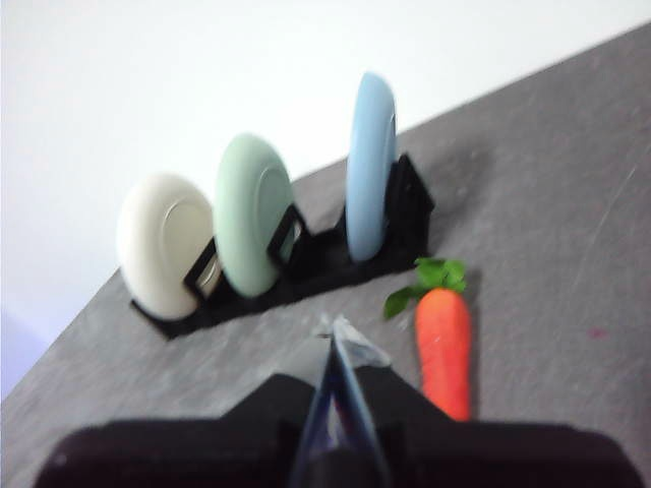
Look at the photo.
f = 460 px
- How distant is the carrot located at <445, 349> from the surface at <95, 422>? Use cm.
- ~47.9 cm
- Estimate how far from the lens the surface at <367, 468> is. Use cm.
- ~7.9 cm
- Find the real distance, not the image one, between the surface at <332, 243> and the surface at <170, 68>. Use cm.
- ~46.6 cm
- How far back from the lens is the carrot located at <445, 349>? Use cm.
- ~34.1 cm
- The surface at <431, 39> is how far from the camera? Use cm.
- ~70.2 cm
- Q: distance between the surface at <367, 468> and the surface at <400, 361>? Use cm.
- ~32.5 cm
